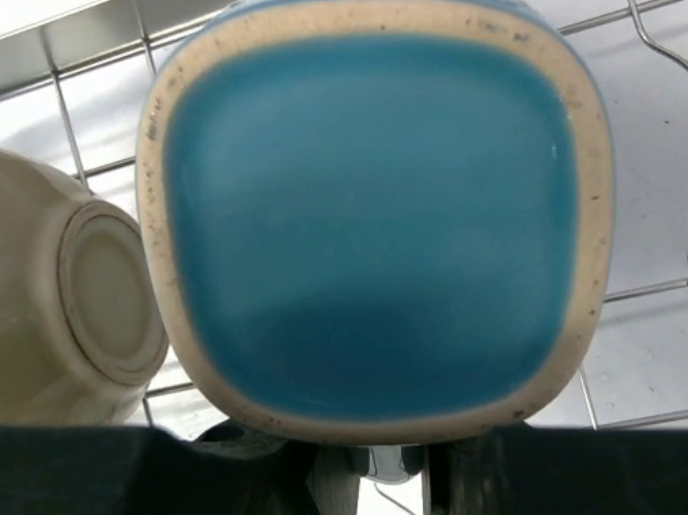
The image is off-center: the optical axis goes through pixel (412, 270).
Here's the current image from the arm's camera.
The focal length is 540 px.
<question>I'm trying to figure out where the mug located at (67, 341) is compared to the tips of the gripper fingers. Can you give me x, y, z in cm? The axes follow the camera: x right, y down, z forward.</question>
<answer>[-7.7, -0.1, -2.2]</answer>
